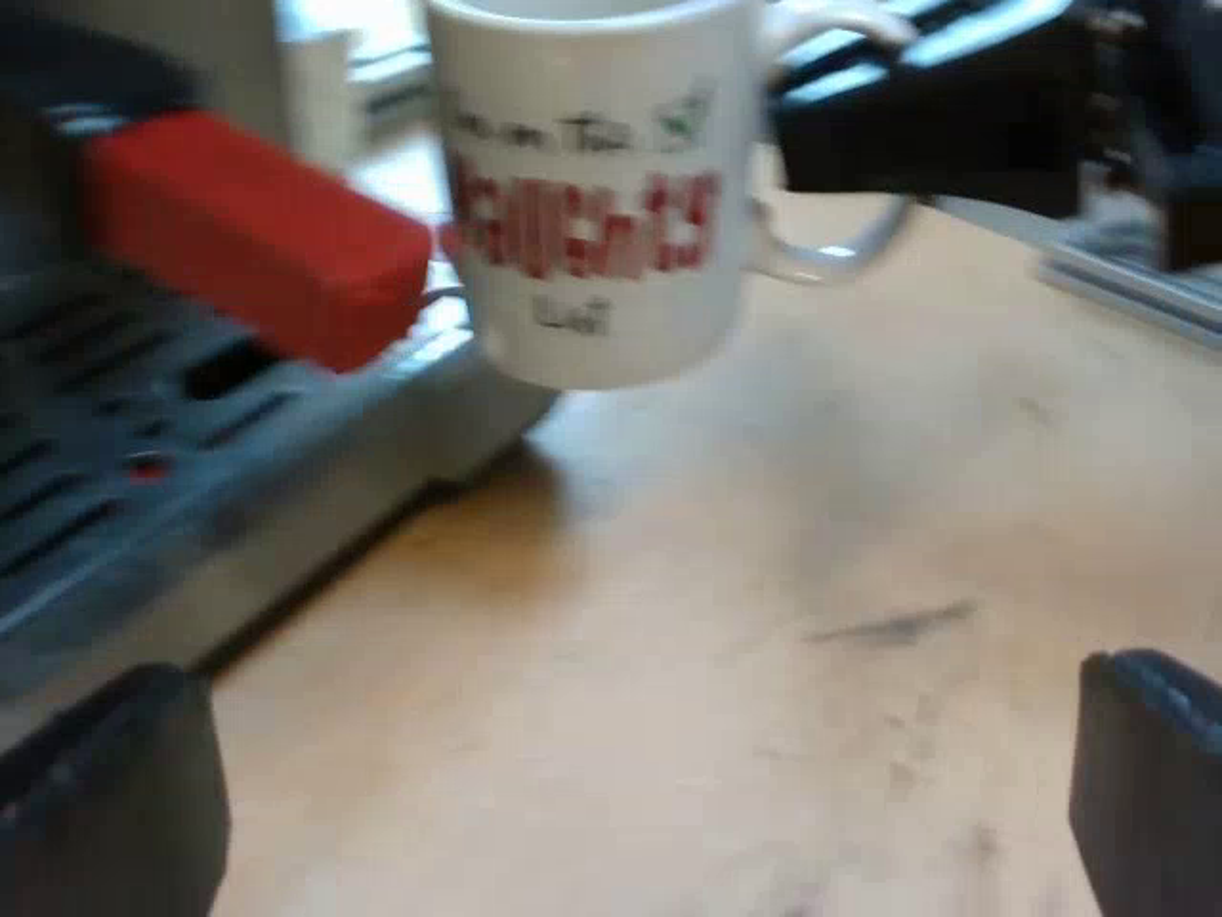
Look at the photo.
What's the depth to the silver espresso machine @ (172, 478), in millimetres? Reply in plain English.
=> From where the picture was taken, the silver espresso machine @ (172, 478) is about 302 millimeters away.
